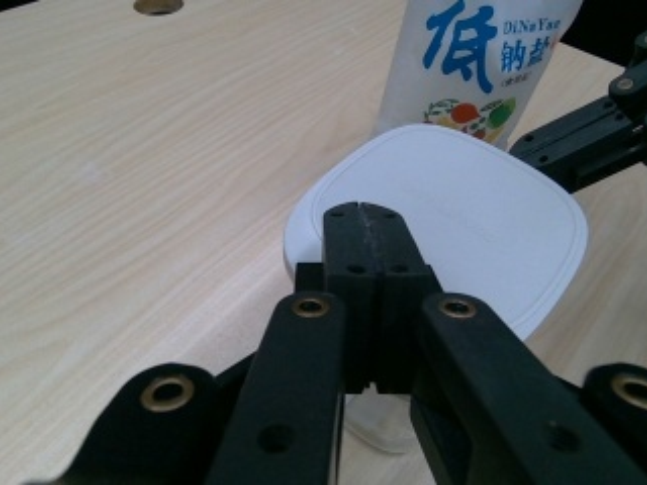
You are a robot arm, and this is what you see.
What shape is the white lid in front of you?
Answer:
A square with rounded corners
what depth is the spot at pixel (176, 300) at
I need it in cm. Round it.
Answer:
23 cm
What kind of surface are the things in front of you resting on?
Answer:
They are on a light wood-grain tabletop.
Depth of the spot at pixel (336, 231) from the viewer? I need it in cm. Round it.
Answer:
10 cm
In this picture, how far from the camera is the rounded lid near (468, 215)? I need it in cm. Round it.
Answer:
12 cm
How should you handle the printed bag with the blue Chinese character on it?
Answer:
Grip gently and keep it upright
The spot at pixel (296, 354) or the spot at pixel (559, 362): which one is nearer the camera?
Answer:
The spot at pixel (296, 354)
